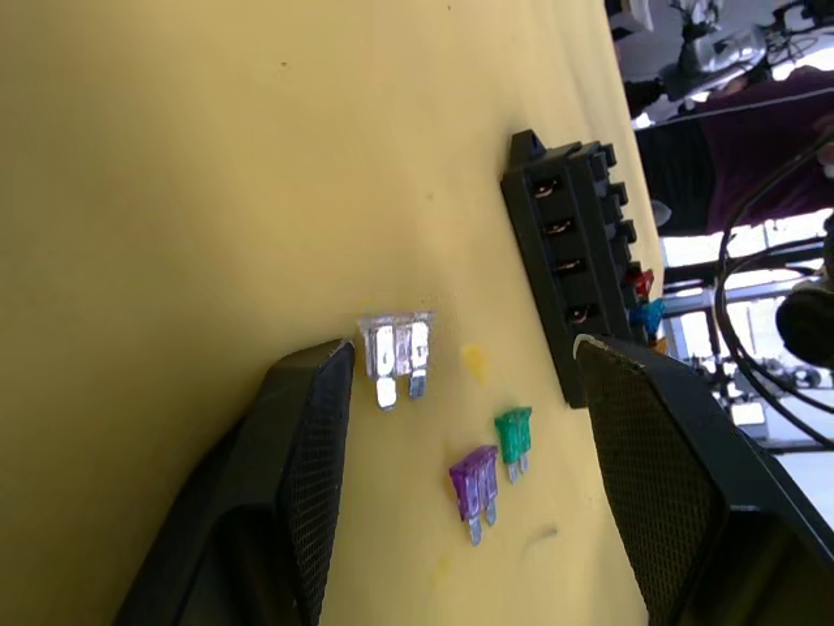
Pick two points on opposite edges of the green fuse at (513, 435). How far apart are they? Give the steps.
Physical size ≈ 2.1 cm
Edge pixels: (513, 410), (513, 481)
Size in pixels = 481 - 410 = 71 px
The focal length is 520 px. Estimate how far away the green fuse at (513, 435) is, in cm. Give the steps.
Distance from the camera = focal length · physical size / size in pixels = 520 · 2.1 / 71 = 15.4 cm
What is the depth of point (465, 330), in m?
0.143
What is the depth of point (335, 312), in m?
0.100
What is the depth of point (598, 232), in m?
0.175
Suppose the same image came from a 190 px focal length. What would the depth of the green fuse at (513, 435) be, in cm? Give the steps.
Distance from the camera = focal length · physical size / size in pixels = 190 · 2.1 / 71 = 5.6 cm
